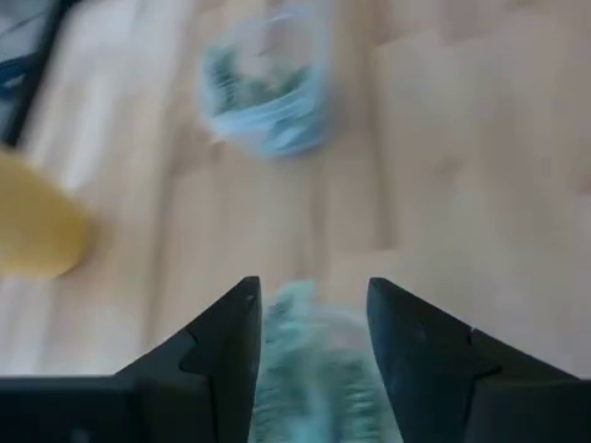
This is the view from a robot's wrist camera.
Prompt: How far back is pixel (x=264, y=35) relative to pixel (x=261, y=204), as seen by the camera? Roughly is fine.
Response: by 7 centimeters

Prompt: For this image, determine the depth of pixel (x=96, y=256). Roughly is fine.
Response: Looks like 31 centimeters.

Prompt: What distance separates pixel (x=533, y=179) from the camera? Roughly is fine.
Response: 21 centimeters or so.

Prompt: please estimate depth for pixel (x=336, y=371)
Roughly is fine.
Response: 16 centimeters.

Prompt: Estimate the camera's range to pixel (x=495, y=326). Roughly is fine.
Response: About 19 centimeters from the camera.

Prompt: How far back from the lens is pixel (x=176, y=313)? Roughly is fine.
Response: It's 26 centimeters away.

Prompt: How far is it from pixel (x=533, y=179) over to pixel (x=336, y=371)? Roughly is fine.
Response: Looks like 14 centimeters.

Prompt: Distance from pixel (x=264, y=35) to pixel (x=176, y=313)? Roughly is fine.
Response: That's roughly 24 centimeters.

